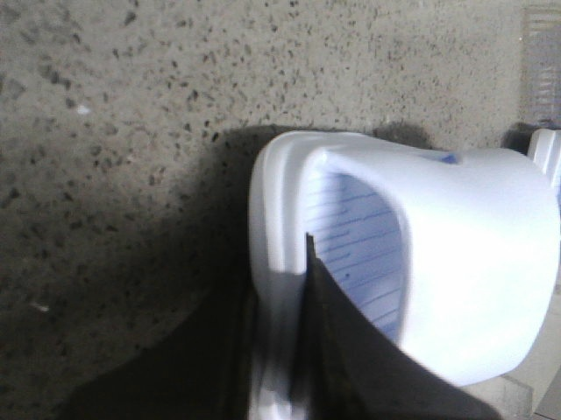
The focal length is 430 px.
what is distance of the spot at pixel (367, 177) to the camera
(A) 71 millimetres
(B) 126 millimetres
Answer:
(B)
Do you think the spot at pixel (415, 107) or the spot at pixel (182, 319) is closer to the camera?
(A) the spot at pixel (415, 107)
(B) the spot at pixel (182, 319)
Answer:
(B)
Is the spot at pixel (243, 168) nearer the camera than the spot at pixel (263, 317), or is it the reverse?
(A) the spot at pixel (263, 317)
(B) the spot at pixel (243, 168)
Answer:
(A)
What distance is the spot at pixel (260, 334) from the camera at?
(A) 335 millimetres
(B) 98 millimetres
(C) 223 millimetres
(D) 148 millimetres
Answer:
(B)
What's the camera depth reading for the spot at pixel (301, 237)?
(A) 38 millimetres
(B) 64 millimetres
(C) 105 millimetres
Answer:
(C)
